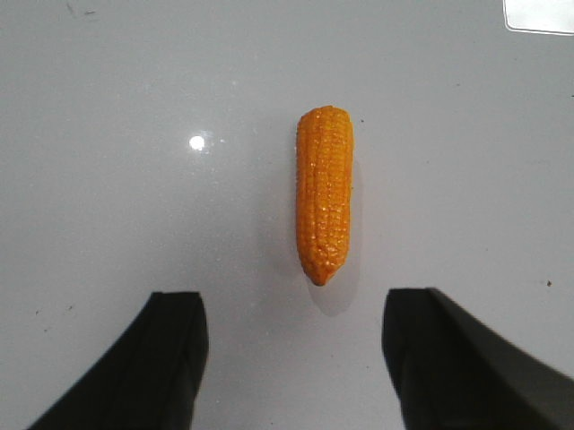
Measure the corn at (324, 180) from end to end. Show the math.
True size ≈ 13.0 cm
Edge pixels: (323, 284), (325, 107)
Size in pixels = √((325 − 323)² + (284 − 107)²) = 177 px
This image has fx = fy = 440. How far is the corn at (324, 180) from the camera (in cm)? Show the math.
Distance = focal length × true size ÷ size in pixels = 440 × 13.0 ÷ 177 = 32.3 cm
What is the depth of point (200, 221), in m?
0.340
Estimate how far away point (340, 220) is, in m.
0.302
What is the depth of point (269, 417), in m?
0.287
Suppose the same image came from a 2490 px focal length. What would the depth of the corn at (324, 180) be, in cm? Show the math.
Distance = focal length × true size ÷ size in pixels = 2490 × 13.0 ÷ 177 = 182.9 cm
